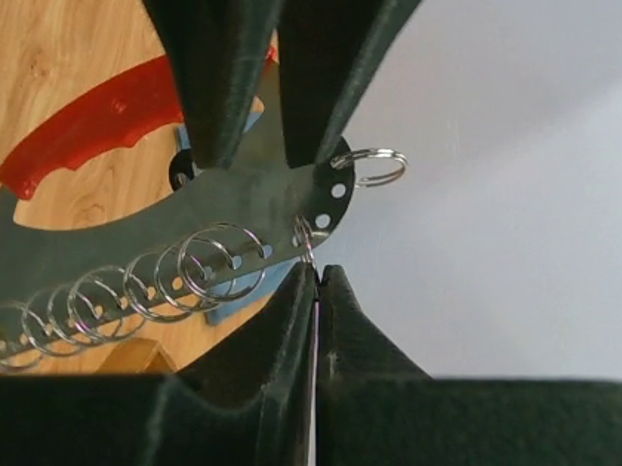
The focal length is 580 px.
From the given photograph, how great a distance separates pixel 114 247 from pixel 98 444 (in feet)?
0.453

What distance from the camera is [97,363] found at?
0.573 meters

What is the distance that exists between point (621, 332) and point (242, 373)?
0.683m

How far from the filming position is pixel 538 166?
73.4cm

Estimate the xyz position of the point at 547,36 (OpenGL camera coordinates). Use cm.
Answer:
(32.8, 27.3, -76.6)

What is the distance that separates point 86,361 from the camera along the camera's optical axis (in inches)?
22.19

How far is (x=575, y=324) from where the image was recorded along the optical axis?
0.674m

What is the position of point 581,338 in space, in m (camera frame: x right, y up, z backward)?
(0.319, -0.124, -0.668)

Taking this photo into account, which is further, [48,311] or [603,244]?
[603,244]

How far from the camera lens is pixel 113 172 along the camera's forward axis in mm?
578

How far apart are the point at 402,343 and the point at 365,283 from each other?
0.099 m

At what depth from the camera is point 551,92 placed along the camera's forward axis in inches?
29.38

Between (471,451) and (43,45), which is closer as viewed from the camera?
(471,451)

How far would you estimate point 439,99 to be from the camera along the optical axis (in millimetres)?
820

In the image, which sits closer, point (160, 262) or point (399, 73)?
point (160, 262)

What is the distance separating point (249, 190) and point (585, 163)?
0.664 m

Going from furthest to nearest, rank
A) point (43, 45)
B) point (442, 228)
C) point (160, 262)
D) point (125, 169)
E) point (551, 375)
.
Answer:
point (442, 228)
point (551, 375)
point (125, 169)
point (43, 45)
point (160, 262)

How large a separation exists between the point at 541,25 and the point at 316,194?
75.1 centimetres

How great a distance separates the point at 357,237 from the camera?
2.728ft

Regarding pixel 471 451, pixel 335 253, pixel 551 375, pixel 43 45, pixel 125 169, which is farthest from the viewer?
pixel 335 253

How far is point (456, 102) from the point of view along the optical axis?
807mm

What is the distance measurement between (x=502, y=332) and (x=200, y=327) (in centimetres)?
37.0

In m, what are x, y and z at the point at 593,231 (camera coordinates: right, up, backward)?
(0.346, 0.002, -0.686)
